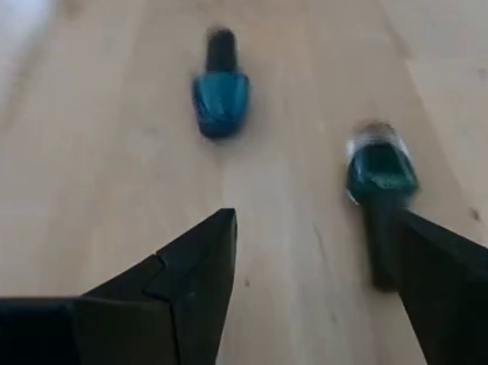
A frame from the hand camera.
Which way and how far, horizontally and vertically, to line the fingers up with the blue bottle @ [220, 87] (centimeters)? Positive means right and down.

[-3.3, -2.7]

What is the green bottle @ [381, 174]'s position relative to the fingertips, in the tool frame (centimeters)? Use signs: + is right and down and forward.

[2.8, -0.3, 2.7]

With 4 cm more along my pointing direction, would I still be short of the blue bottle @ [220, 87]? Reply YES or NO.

YES.

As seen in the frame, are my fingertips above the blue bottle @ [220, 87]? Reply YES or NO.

NO.

